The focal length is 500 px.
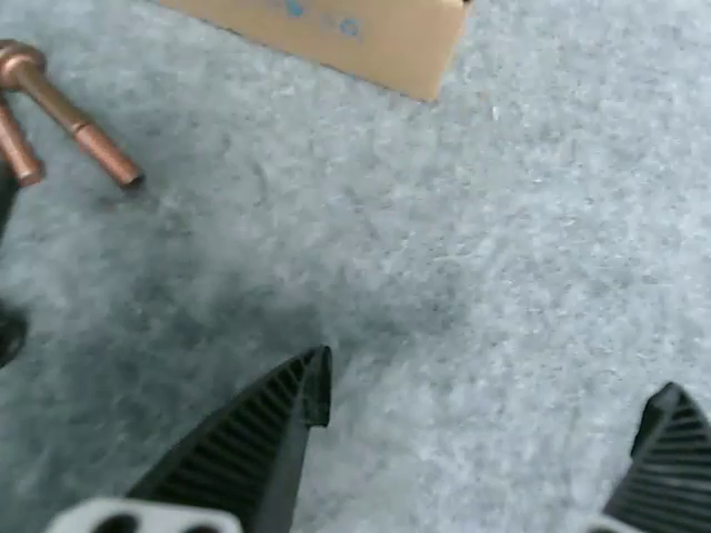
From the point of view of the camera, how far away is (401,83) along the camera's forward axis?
8.47 inches

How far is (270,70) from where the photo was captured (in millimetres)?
210

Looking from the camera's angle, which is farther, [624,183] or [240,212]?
[624,183]

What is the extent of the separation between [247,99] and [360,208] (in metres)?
0.066

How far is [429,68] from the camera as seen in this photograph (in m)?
0.206

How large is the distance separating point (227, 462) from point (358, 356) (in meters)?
0.088

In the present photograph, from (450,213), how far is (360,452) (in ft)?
0.309

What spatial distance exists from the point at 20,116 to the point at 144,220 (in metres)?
0.067

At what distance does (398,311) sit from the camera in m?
0.180

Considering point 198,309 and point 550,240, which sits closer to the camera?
point 198,309

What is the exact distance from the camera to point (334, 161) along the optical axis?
19.8 centimetres

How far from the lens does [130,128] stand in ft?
0.635

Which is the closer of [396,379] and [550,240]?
[396,379]

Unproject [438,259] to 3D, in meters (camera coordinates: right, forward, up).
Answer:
(0.026, 0.188, 0.003)

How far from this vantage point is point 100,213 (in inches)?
7.11

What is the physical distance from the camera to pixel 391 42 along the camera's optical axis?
0.644 feet

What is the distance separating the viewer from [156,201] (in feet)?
0.605

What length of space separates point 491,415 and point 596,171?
4.40 inches

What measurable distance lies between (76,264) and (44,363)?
0.034m

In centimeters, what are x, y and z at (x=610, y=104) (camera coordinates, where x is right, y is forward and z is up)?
(10.7, 22.2, 7.2)

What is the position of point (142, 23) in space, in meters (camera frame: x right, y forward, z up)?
(-0.095, 0.211, 0.102)
